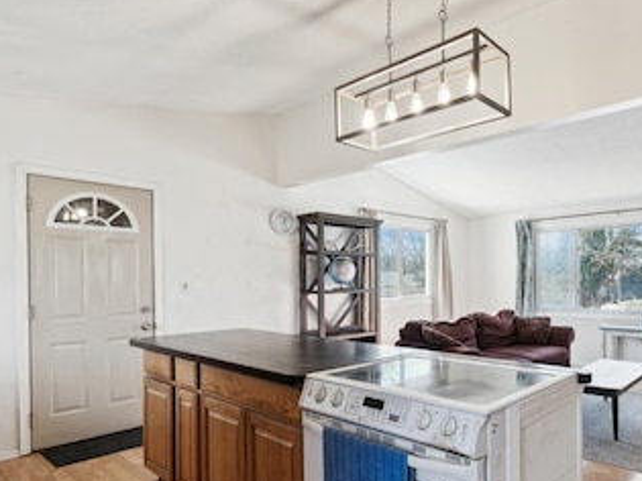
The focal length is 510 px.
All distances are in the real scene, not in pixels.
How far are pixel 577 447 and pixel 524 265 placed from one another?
552 centimetres

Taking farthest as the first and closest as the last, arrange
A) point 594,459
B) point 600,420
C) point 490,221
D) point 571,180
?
point 490,221, point 571,180, point 600,420, point 594,459

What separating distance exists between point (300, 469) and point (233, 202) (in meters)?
3.41

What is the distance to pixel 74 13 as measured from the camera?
2908 millimetres

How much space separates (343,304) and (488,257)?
109 inches

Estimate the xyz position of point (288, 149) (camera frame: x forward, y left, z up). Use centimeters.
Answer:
(507, 24, 83)

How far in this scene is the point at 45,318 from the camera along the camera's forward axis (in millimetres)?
4174

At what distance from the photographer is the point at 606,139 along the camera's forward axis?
166 inches

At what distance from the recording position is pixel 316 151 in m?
4.64

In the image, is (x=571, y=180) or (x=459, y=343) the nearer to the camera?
(x=459, y=343)

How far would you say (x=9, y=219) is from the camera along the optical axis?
4.10m

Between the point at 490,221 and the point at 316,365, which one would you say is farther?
the point at 490,221

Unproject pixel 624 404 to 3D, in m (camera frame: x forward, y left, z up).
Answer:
(4.01, -2.76, -1.49)

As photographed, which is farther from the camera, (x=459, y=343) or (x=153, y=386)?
(x=459, y=343)

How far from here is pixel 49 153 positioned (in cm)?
426

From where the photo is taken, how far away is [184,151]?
481 cm

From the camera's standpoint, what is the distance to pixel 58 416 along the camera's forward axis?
415 centimetres

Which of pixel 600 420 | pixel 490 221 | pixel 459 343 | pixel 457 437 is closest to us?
pixel 457 437

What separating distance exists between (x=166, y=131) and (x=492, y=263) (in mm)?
4755

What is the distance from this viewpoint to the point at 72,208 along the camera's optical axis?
14.3 feet

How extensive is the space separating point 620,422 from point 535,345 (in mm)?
1473

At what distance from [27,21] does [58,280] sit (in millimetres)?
1913

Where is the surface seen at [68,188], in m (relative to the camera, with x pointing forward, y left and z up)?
(4.33, 1.78, 0.35)
